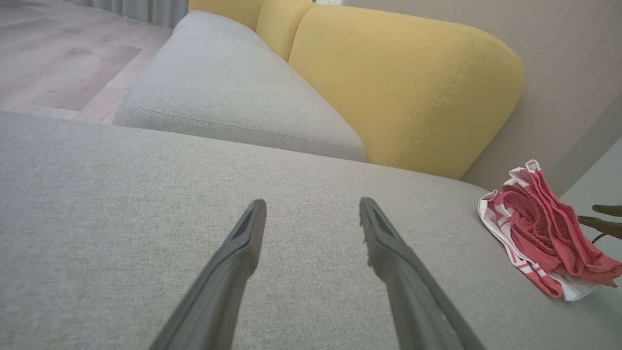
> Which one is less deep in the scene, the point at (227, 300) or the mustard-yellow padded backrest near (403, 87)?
The point at (227, 300).
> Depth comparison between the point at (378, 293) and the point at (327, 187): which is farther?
The point at (327, 187).
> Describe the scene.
A gripper's two dark fingers reach over a flat grey fabric surface. Beyond it is a sofa with a light grey seat and yellow backrest cushions, and a folded red and white cloth lies on the right. A pale wood-look floor is visible at the upper left.
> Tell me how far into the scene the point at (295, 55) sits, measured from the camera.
Approximately 1314mm.
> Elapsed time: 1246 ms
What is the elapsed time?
1246 ms
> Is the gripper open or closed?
The gripper is open.
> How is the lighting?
Soft and fairly even
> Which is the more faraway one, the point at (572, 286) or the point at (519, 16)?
The point at (519, 16).
